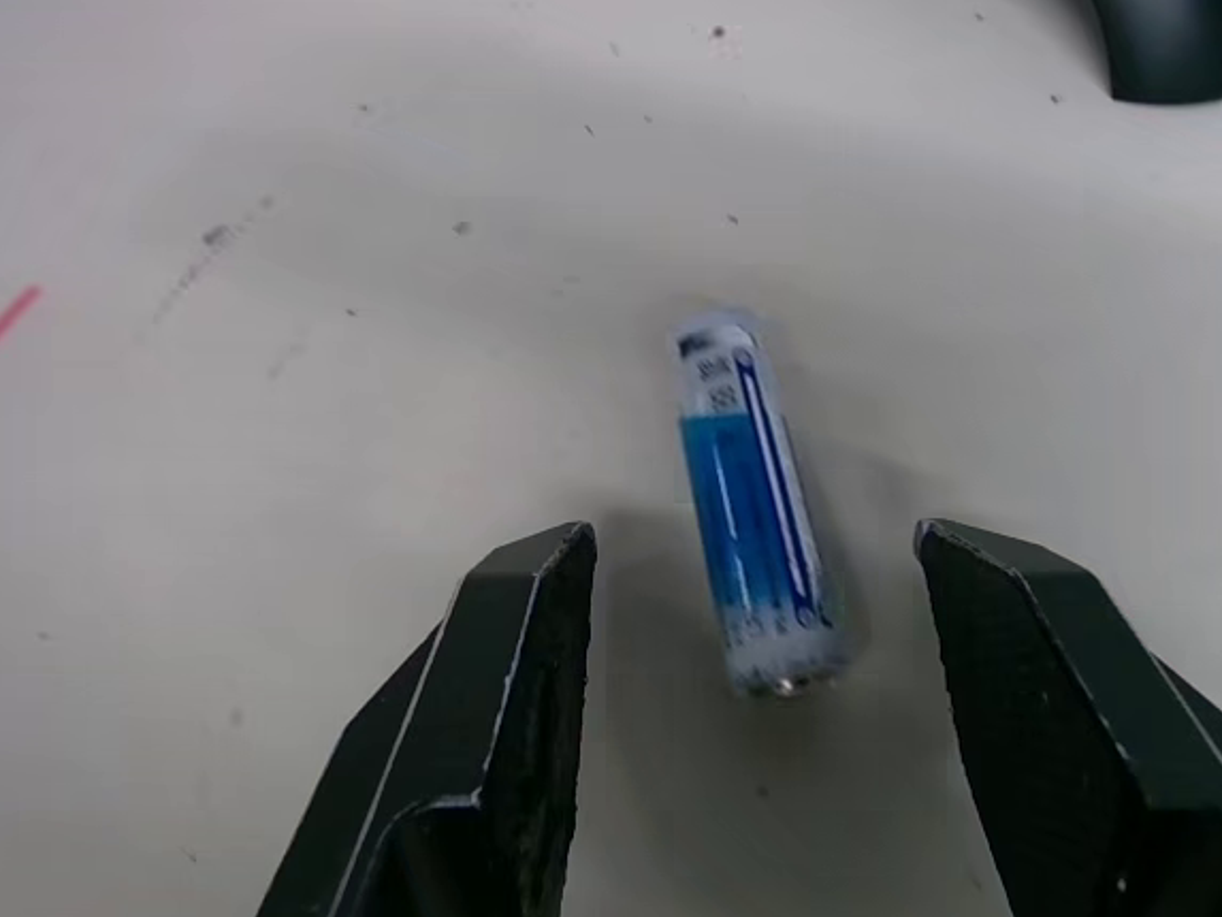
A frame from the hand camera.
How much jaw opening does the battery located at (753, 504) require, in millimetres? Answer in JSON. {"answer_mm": 14}
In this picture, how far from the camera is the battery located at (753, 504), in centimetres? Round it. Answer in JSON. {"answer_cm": 11}
